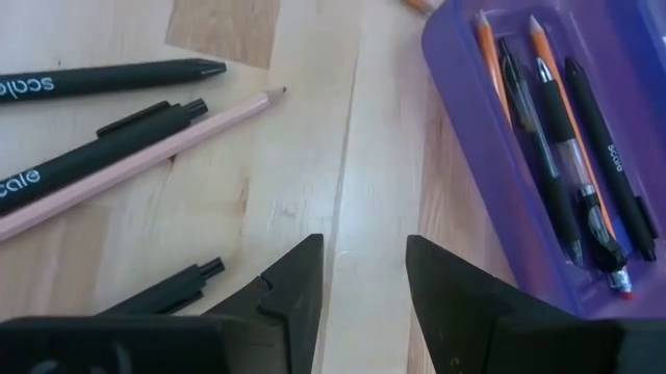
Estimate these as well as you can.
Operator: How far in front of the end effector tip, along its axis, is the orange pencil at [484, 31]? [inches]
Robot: Around 4.9 inches forward.
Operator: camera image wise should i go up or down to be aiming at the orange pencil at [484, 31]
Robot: It has to go up to point at the orange pencil at [484, 31].
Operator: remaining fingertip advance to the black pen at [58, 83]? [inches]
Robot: That'd be 1.4 inches.
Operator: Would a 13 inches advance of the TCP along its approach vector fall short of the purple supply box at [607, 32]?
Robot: No.
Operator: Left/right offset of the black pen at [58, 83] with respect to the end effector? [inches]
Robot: Should be 4.5 inches left.
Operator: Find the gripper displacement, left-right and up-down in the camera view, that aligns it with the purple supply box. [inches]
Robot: Just 6.5 inches right and 3.0 inches up.
